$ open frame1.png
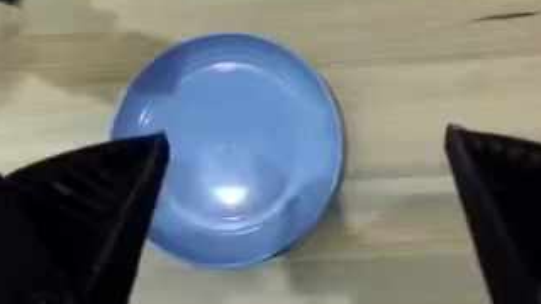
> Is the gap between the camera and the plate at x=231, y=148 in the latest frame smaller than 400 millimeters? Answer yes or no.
no
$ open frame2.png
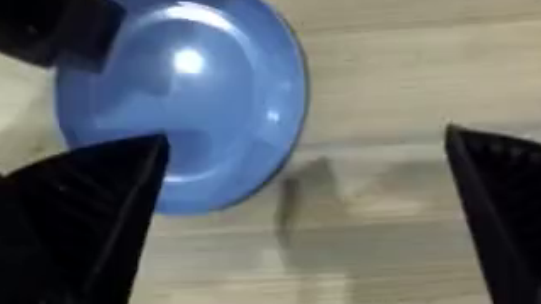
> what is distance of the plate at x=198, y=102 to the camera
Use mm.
468 millimeters
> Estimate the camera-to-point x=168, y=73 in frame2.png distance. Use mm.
467 millimeters
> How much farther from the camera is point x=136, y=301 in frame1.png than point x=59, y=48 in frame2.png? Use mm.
169 millimeters
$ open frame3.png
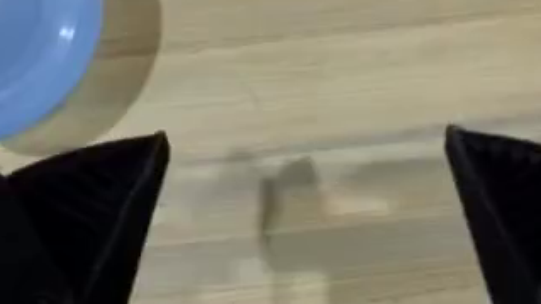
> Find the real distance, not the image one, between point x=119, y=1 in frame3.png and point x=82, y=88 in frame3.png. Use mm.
76 millimeters
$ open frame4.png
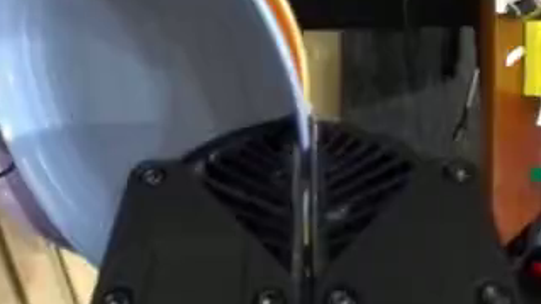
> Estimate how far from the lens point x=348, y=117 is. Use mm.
2266 millimeters
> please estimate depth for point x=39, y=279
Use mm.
399 millimeters
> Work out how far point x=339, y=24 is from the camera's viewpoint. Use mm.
1504 millimeters
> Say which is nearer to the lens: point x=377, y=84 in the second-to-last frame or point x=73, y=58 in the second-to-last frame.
point x=73, y=58 in the second-to-last frame
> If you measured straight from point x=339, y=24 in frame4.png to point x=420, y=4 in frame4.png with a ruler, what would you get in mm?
216 millimeters
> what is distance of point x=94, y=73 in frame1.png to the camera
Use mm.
512 millimeters
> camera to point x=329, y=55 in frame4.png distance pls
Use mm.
2118 millimeters
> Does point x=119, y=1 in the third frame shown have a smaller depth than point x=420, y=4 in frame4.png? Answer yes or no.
yes
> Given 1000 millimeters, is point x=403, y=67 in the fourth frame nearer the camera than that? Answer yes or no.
no
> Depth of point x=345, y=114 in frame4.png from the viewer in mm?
2253 millimeters
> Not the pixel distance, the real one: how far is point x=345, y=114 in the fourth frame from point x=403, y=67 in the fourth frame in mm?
457 millimeters
